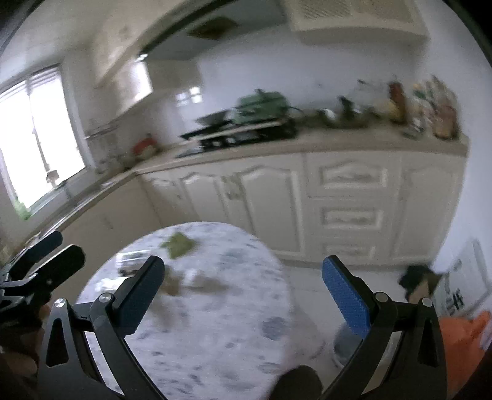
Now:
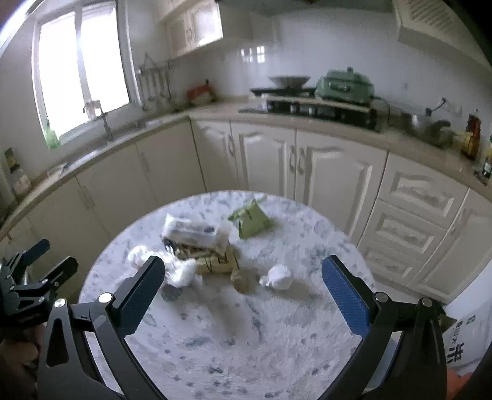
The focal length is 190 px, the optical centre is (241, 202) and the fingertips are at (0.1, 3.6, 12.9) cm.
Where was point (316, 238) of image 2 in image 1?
[229, 244]
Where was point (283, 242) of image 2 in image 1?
[203, 254]
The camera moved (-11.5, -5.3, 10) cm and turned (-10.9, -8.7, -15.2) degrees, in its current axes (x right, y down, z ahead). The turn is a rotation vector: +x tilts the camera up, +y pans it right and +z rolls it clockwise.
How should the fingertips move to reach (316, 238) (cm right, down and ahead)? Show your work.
In image 1: (229, 244)
Lens distortion: too large to triangulate
Estimated depth ≈ 32.2 cm
Right of the camera ≈ 13.8 cm
Down from the camera ≈ 6.6 cm
Offset = (right, down, depth) − fingertips = (13.8, 6.6, 32.2) − (0.1, 3.6, 12.9) = (13.7, 3.0, 19.3) cm
Between the fingers? no
